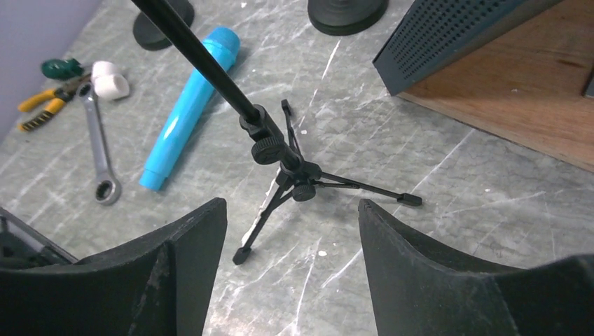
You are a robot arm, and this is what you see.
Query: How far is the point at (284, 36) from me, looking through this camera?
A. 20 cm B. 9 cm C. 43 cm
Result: C. 43 cm
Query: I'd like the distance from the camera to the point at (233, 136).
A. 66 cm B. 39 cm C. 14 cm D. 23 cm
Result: B. 39 cm
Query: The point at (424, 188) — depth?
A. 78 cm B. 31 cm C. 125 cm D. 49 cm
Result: B. 31 cm
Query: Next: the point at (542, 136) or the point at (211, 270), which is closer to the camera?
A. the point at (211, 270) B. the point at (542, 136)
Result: A. the point at (211, 270)
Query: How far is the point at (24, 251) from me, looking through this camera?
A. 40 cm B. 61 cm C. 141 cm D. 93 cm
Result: A. 40 cm
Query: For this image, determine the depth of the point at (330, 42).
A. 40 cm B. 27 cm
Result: A. 40 cm
